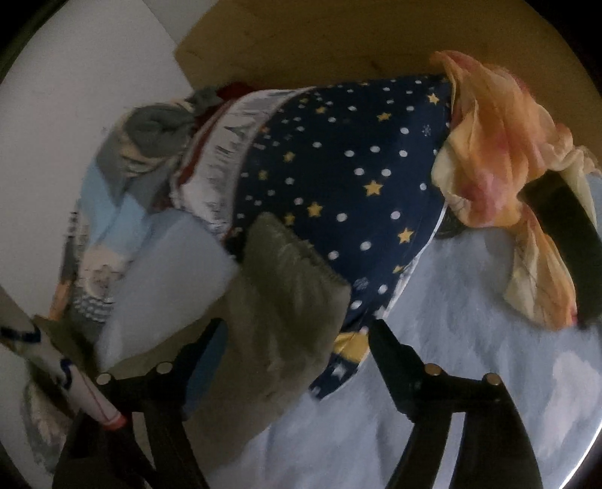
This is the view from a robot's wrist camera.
Operator: Report the depth value at pixel x=194, y=192. (in mm)
Robot: 454 mm
Operator: Report the depth value at pixel x=386, y=438. (in mm)
Robot: 152 mm
Operator: Report the depth value at pixel x=472, y=294. (in mm)
Robot: 185 mm
Operator: Report the depth value at pixel x=490, y=271. (in mm)
Robot: 185 mm
